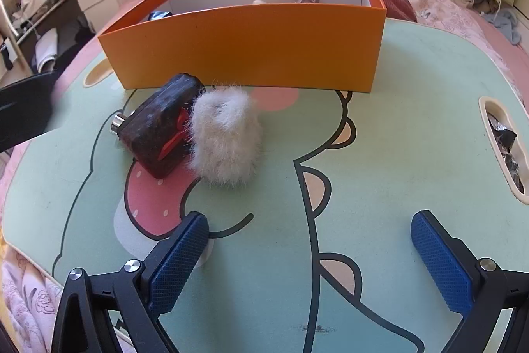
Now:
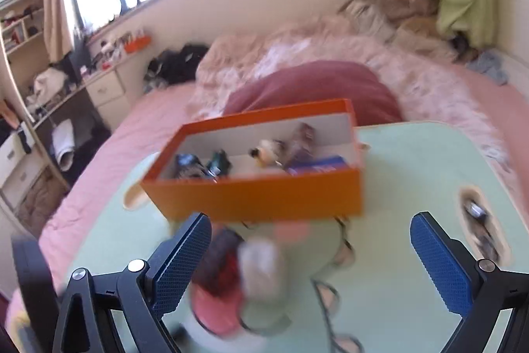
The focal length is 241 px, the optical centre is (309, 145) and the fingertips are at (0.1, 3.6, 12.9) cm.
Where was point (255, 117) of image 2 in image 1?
out of view
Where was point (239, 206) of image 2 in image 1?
[214, 56]
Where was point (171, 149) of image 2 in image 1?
[145, 8]
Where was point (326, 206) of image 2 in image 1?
[330, 67]
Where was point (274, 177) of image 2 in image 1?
[265, 4]
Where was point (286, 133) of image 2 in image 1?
out of view
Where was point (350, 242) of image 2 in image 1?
[351, 119]
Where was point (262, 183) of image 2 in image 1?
[248, 11]
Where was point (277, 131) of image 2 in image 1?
out of view
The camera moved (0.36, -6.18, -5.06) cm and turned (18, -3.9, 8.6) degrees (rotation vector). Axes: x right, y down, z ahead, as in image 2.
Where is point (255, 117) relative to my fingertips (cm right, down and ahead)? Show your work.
Same point in image 1: out of view, so can't triangulate
Estimated depth: about 32.3 cm
Right of the camera: about -7.3 cm
Down from the camera: about -3.9 cm
From the fingertips = (right, down, depth) - fingertips = (-7.3, -3.9, 32.3) - (0.1, 3.6, 12.9) = (-7.4, -7.5, 19.4) cm
Would closing now pinch that exact spot? no
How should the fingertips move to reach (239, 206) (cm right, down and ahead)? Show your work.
Same point in image 1: (214, 56)
Lens distortion: too large to triangulate
Estimated depth: about 23.0 cm
Right of the camera: about -7.0 cm
Down from the camera: about 6.1 cm
From the fingertips = (right, down, depth) - fingertips = (-7.0, 6.1, 23.0) - (0.1, 3.6, 12.9) = (-7.1, 2.5, 10.1) cm
Would closing now pinch that exact spot? no
